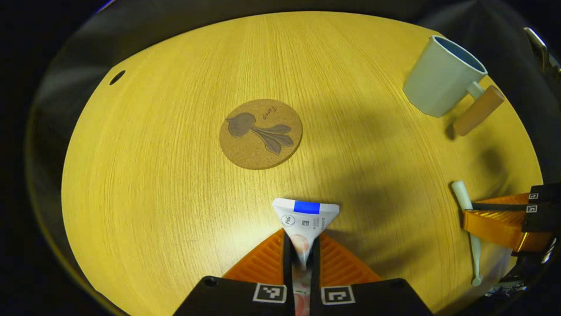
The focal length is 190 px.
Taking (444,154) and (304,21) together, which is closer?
(444,154)

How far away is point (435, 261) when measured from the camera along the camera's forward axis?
0.11 meters

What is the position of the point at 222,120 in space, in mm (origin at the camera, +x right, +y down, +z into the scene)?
(-64, -46, 196)

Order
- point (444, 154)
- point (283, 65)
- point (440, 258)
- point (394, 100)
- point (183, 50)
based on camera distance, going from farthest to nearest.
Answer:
point (183, 50) > point (283, 65) > point (394, 100) > point (444, 154) > point (440, 258)

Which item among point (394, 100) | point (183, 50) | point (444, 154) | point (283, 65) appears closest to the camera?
point (444, 154)

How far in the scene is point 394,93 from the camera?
0.636 ft

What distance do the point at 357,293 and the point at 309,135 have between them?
0.15 metres

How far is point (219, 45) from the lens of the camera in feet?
0.90

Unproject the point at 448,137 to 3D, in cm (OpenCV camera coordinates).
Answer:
(20.5, -3.0, 16.3)

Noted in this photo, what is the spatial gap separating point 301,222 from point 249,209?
0.177 ft

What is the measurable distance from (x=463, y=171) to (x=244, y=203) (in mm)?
248

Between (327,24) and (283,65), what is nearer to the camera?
(283,65)

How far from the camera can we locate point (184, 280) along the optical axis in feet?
0.43

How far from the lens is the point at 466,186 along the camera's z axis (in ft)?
0.45

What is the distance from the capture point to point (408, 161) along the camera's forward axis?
15.7cm

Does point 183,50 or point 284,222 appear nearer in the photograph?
point 284,222

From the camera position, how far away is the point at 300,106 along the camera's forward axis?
19.3 cm

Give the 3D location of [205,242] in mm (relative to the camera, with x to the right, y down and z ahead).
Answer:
(-72, 86, 147)

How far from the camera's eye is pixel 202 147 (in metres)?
0.18

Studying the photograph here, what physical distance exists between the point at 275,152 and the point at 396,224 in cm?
13.3

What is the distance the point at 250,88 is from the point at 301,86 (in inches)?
2.38

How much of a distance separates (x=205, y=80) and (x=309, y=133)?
17.3cm

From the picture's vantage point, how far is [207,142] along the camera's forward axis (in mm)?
187
